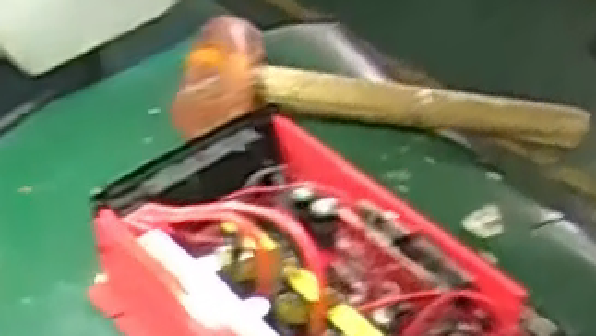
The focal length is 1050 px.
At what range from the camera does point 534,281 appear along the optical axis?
639mm

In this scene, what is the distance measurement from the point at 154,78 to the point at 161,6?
53 millimetres

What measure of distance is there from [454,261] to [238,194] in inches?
5.17

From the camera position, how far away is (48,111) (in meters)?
0.76

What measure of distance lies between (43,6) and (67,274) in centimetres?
18.7

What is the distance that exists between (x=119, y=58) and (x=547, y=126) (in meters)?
0.33

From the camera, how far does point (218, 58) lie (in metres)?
0.72

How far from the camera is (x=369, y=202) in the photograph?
62.9cm

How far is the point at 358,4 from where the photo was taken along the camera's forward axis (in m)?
2.10

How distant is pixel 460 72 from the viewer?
1990 millimetres

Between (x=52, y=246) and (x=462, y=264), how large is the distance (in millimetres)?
257

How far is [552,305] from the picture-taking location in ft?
2.06

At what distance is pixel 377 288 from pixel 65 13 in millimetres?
292

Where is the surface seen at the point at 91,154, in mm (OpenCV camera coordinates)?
(-142, -9, 724)

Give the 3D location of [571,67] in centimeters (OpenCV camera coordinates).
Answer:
(55.6, -20.4, 213.8)

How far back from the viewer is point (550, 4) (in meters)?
2.13

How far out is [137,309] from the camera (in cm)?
61.1

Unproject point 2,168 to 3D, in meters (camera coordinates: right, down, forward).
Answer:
(-0.201, 0.001, 0.717)
